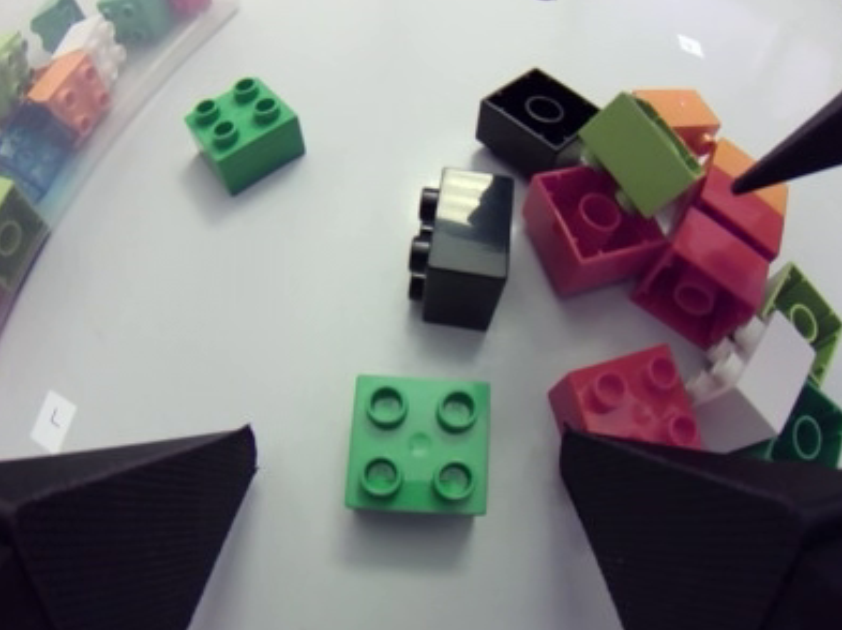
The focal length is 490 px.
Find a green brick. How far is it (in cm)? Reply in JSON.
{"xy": [418, 425], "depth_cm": 10.8}
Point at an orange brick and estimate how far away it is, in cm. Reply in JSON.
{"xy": [71, 86], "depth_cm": 13.3}
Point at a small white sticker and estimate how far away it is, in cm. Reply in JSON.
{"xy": [56, 408], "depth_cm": 12.6}
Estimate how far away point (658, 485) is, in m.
0.068
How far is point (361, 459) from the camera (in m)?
0.104
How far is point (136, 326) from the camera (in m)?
0.138
